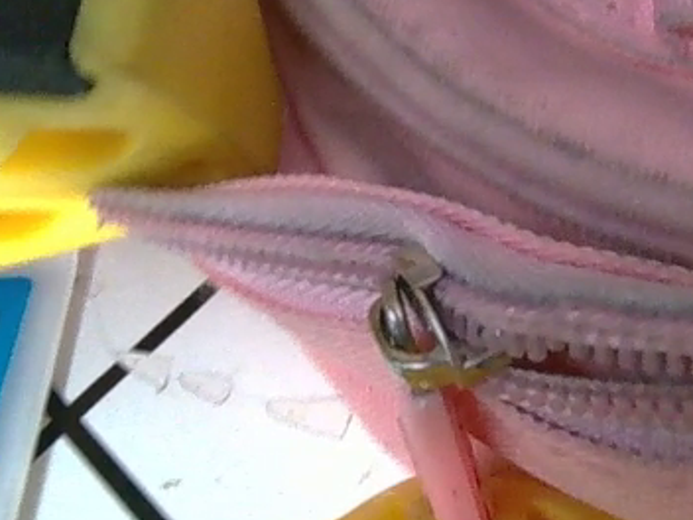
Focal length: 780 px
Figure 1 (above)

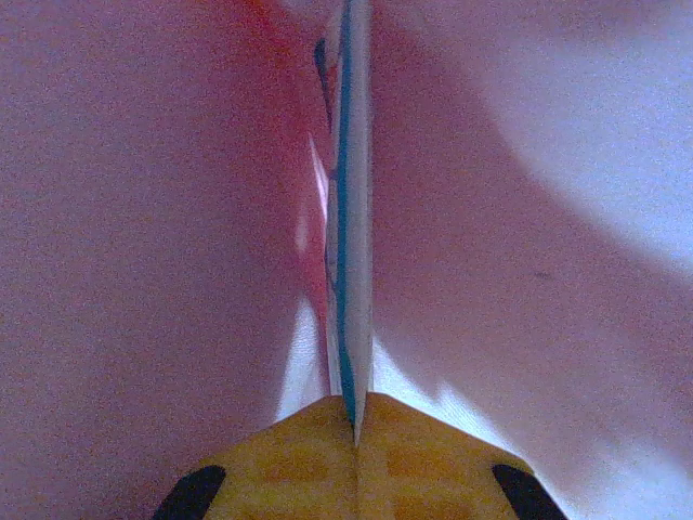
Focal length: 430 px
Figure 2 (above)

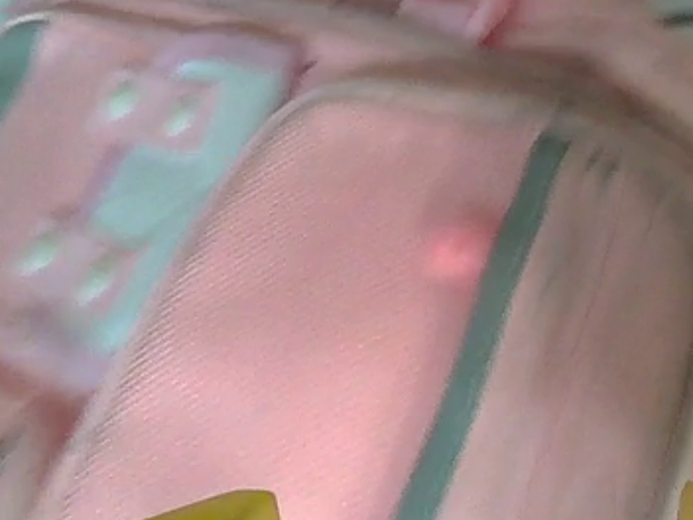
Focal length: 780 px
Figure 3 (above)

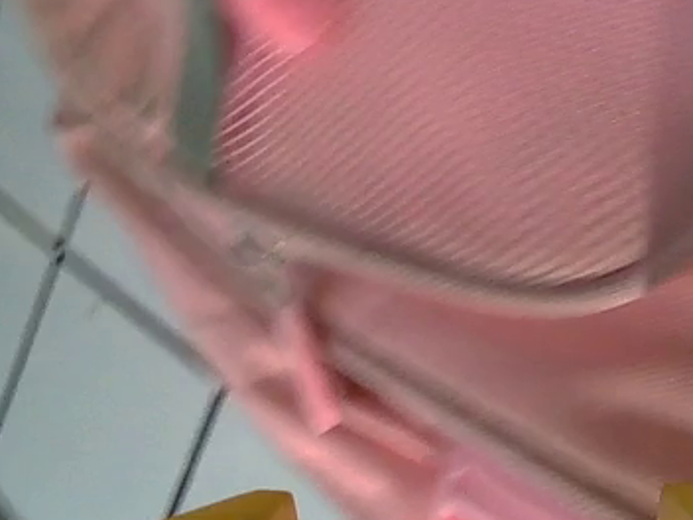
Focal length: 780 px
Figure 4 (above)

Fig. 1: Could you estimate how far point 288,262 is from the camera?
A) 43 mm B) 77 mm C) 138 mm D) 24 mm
B

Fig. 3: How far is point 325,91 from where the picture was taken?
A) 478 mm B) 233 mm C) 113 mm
B

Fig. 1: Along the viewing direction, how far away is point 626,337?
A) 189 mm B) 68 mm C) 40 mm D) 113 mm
B

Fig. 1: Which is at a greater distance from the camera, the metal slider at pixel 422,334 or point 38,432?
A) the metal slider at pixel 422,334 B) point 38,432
B

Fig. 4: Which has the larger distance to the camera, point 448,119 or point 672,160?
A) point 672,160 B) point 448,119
B

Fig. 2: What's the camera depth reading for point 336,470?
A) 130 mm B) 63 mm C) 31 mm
B

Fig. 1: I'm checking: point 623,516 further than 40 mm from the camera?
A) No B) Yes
B

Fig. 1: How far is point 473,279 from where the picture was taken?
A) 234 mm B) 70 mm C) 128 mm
B

